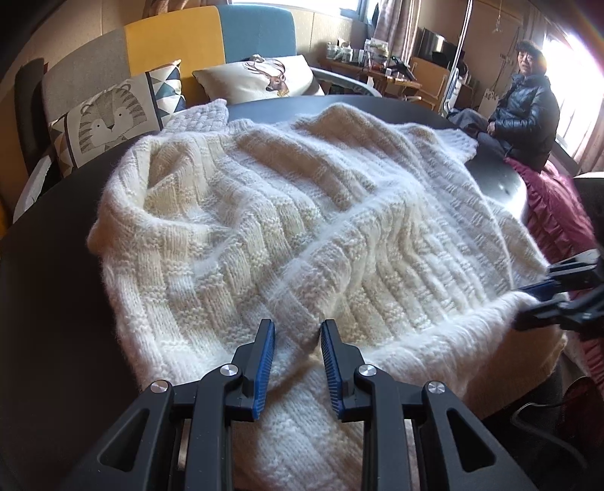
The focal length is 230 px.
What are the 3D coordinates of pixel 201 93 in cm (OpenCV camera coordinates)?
(-34.8, -62.3, 62.9)

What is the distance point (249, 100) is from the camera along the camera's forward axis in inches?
25.67

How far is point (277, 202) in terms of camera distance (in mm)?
162

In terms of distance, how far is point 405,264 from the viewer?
0.15m

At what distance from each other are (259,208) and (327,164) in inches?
3.05

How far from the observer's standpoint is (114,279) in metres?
0.11

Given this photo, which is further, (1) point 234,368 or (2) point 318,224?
(2) point 318,224

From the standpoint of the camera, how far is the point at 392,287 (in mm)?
142

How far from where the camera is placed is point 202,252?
0.476 ft

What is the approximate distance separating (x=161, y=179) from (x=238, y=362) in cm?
17.1

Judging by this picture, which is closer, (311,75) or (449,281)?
(449,281)

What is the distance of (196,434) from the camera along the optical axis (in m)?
0.05

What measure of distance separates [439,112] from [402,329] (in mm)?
2264

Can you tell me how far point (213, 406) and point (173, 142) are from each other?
0.22 m

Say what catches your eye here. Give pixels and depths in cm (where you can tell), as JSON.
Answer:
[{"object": "tiger cushion", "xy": [109, 121]}, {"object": "person", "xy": [524, 113]}, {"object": "dark round table", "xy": [56, 302]}, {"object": "cream cable-knit sweater", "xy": [302, 211]}, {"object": "deer cushion", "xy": [264, 77], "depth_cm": 64.9}, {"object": "dark red bedcover", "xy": [554, 211]}]

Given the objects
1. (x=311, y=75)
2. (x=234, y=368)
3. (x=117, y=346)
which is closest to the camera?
(x=234, y=368)

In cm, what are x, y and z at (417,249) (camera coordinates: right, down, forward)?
(9.1, -1.1, 16.0)

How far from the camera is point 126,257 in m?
0.12
